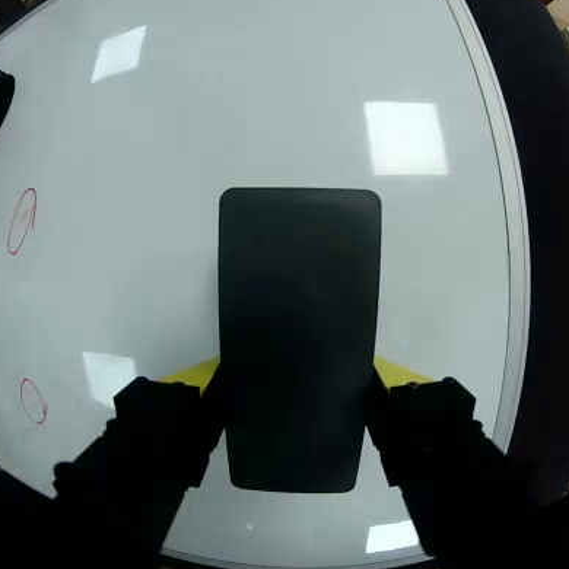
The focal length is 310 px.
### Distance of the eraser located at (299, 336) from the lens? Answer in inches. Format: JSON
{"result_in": 3.5}

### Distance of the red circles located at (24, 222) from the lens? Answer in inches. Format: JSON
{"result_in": 6.8}

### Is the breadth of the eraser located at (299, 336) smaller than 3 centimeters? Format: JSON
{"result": false}

